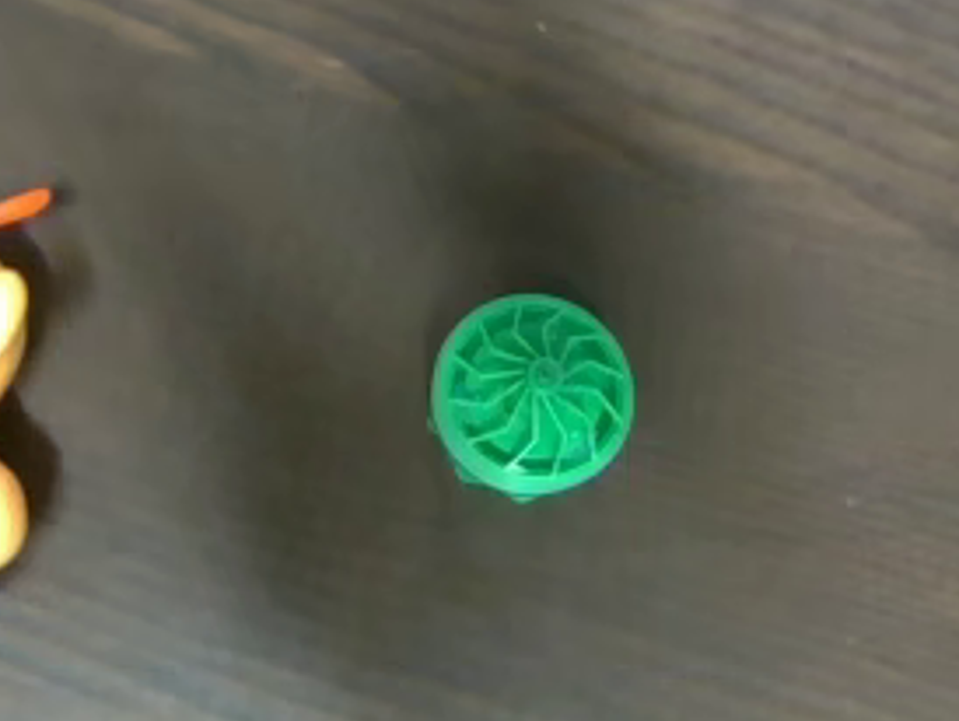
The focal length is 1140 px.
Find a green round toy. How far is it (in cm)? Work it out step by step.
Location: (533, 376)
Endpoints: (532, 295), (532, 498)
Size in pixels = 498 - 295 = 203 px
Actual size ~ 5.2 cm
Distance = focal length * actual size / size in pixels = 1140 * 5.2 / 203 = 29.2 cm
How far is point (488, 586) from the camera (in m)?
0.300
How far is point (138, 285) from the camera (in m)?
0.313
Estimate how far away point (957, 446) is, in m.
0.321
